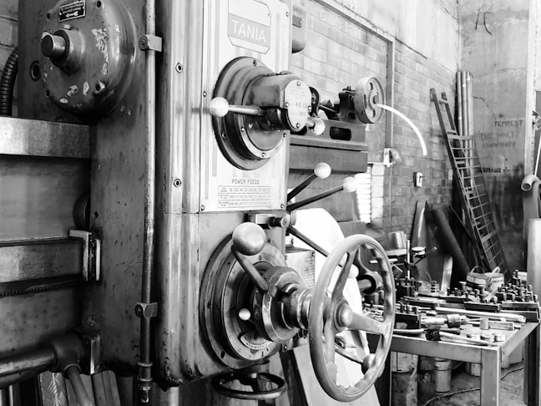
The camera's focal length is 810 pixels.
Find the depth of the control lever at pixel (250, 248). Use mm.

~1585 millimetres

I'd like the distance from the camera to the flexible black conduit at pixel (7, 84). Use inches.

~72.7 inches

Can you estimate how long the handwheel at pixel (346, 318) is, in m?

~0.325 metres

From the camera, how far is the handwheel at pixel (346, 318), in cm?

~160.8 centimetres

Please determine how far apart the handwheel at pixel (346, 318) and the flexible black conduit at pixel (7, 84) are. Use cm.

~90.7 centimetres

